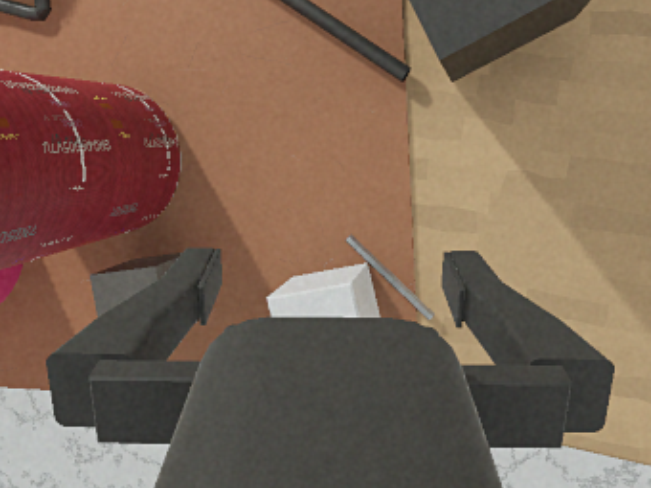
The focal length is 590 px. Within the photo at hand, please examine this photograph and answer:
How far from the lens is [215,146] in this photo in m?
0.252

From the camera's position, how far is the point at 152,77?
0.831 feet

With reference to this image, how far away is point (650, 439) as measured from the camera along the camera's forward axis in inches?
9.15

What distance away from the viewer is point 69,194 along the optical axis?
18.7 cm

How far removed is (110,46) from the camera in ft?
0.839

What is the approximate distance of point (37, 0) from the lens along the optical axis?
9.97 inches

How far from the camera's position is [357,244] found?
0.791 feet

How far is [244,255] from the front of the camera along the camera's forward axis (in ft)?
0.848
